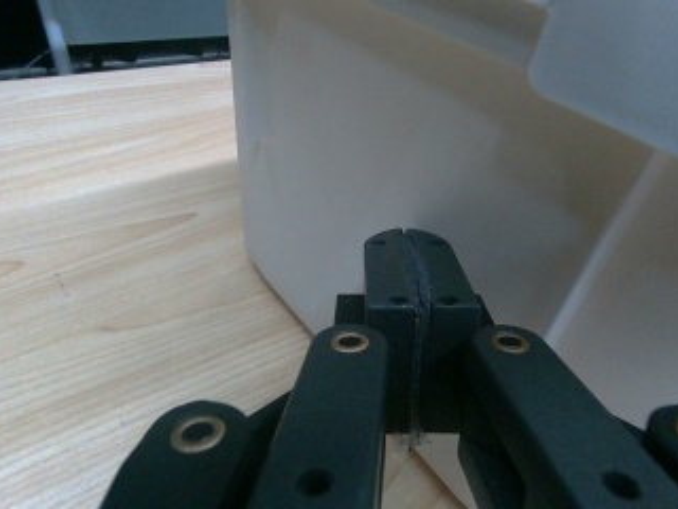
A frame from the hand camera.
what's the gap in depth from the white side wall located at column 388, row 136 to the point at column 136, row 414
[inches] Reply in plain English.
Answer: 1.9 inches farther.
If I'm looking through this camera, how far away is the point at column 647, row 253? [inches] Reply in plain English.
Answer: 2.7 inches from the camera.
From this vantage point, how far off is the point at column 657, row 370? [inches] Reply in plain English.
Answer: Its depth is about 2.9 inches.
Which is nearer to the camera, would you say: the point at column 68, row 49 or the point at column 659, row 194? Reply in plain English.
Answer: I'd say the point at column 659, row 194.
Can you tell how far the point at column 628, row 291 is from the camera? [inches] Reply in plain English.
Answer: Its depth is about 2.9 inches.
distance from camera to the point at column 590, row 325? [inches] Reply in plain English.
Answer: Roughly 3.1 inches from the viewpoint.
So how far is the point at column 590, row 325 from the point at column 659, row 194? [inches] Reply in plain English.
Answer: Around 1.0 inches.
